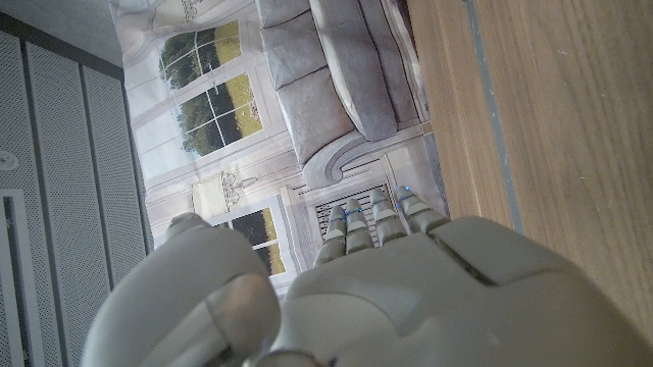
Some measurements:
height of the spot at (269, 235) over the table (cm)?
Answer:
approximately 44.9 centimetres
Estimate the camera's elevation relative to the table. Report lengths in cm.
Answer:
approximately 13.8 centimetres
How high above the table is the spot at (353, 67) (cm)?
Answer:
approximately 14.9 centimetres
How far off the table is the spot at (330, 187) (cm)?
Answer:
approximately 26.2 centimetres
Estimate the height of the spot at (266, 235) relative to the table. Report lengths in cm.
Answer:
approximately 45.7 centimetres
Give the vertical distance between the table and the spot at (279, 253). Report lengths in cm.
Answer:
approximately 42.6 centimetres
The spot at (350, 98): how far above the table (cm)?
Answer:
approximately 16.9 centimetres
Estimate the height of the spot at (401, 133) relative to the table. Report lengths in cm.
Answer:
approximately 6.7 centimetres
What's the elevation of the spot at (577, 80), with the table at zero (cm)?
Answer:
approximately 0.0 centimetres
